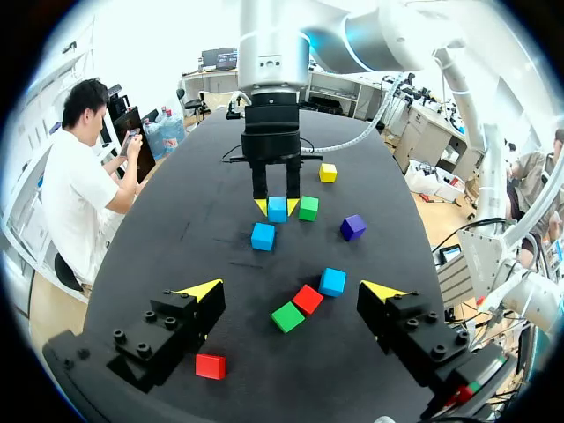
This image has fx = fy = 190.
Prompt: Judging from the image, how far is the spot at 166,113 from the spot at 395,206? Report lengths in feet. Digits only.
Response: 7.2

Prompt: How distant is the spot at 427,165 from the spot at 264,299? Report lengths in feet. Digits only.
Response: 7.2

Prompt: i need the depth for the spot at 395,206
Report lengths in feet. Digits only.
Response: 1.3

Prompt: Where along the depth axis is the spot at 271,283, counting from the camera? Report lengths in feet. Digits only.
Response: 0.8

Prompt: Is the spot at 169,146 or the spot at 318,107 the nearer one?
Response: spot at 169,146

Prompt: Report the depth value at the spot at 166,113. Report lengths in feet. Digits only.
Response: 4.8

Prompt: Which one's further back, the spot at 427,165 or the spot at 264,299?
Response: spot at 427,165

